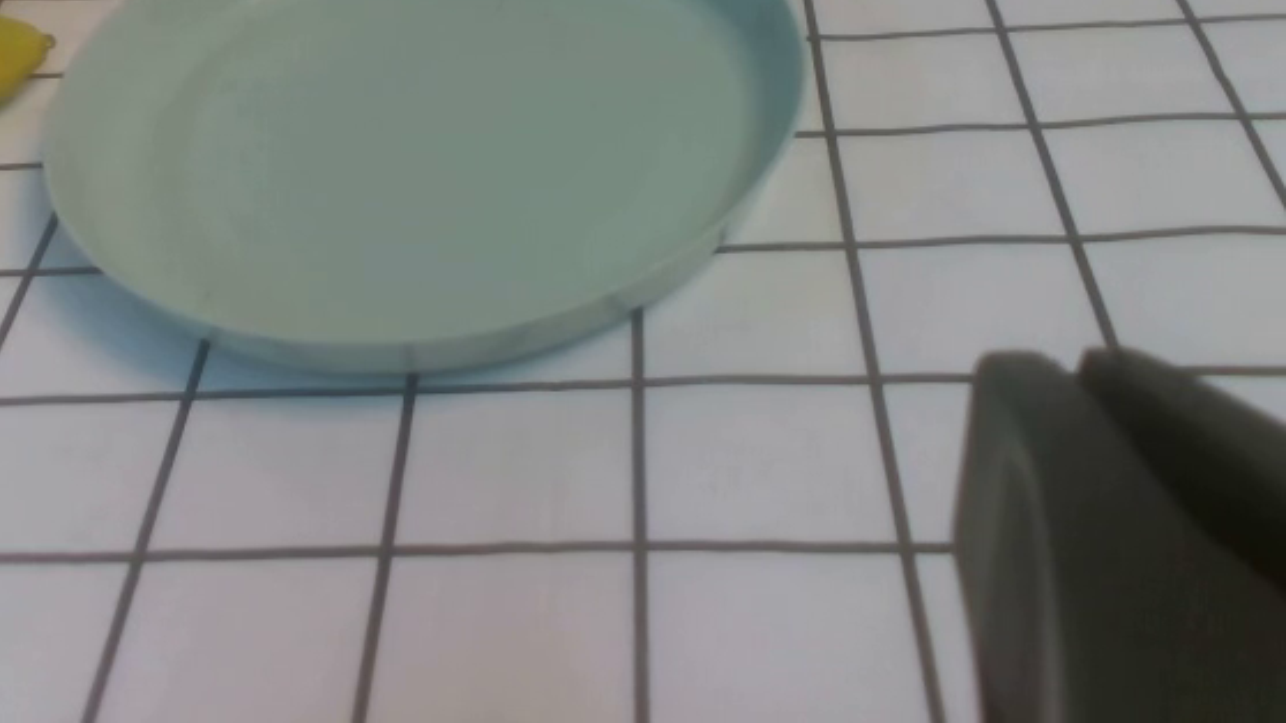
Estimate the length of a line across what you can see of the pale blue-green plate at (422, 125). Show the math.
True size ≈ 18.7 cm
Edges: (48, 140), (796, 112)
Size in pixels = sqrt((796 - 48)^2 + (140 - 112)^2) = 749 px
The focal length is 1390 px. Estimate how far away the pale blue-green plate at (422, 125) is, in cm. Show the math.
Distance from the camera = focal length * true size / size in pixels = 1390 * 18.7 / 749 = 34.7 cm
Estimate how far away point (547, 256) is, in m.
0.33
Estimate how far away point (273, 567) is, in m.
0.27
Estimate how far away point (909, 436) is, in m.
0.28
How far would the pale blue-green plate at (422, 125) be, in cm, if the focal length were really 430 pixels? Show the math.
Distance from the camera = focal length * true size / size in pixels = 430 * 18.7 / 749 = 10.7 cm
